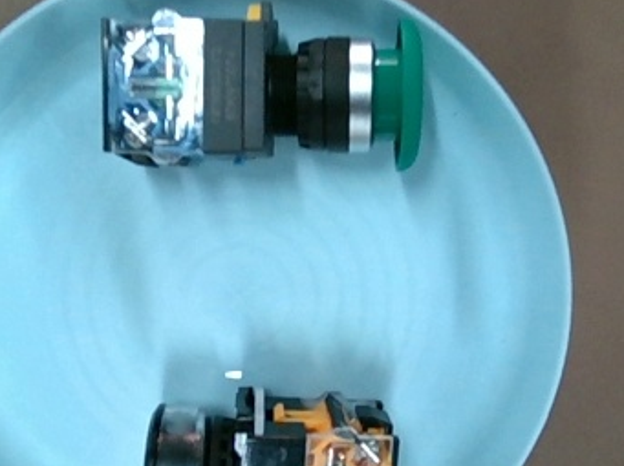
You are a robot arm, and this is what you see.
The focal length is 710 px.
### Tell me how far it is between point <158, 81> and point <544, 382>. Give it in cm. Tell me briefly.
From point <158, 81> to point <544, 382> it is 13.1 centimeters.

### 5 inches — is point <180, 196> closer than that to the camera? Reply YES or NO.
NO

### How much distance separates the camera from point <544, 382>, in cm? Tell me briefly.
The camera is separated from point <544, 382> by 19.7 centimeters.

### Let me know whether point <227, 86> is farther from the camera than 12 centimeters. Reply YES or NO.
YES

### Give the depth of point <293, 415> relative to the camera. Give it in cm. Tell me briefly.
The range from the camera to point <293, 415> is 19.6 centimeters.

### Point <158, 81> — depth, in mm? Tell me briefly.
From where the picture was taken, point <158, 81> is about 174 millimeters away.

